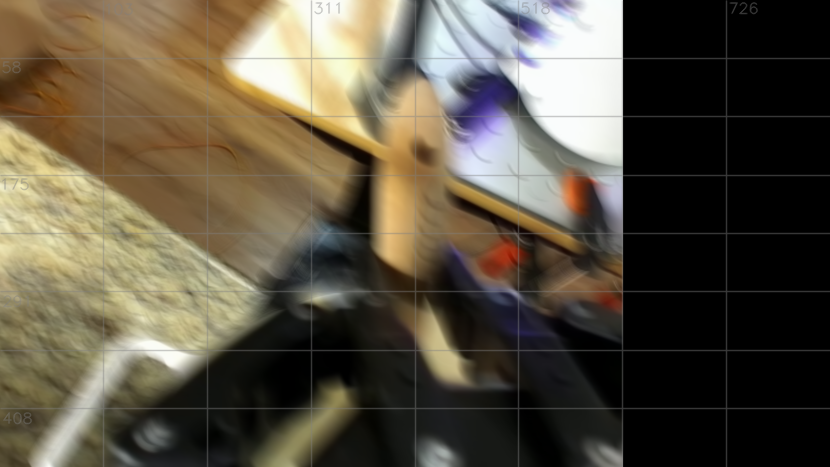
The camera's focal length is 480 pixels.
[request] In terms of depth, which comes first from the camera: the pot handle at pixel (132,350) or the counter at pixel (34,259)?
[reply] the pot handle
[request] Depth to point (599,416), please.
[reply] about 75 millimeters
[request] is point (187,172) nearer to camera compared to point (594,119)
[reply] no
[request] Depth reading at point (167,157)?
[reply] about 1472 millimeters
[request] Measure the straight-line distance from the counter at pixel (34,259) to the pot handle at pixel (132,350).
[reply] about 239 millimeters
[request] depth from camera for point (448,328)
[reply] about 151 millimeters
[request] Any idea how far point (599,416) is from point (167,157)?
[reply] about 1503 millimeters
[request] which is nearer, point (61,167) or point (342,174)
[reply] point (61,167)
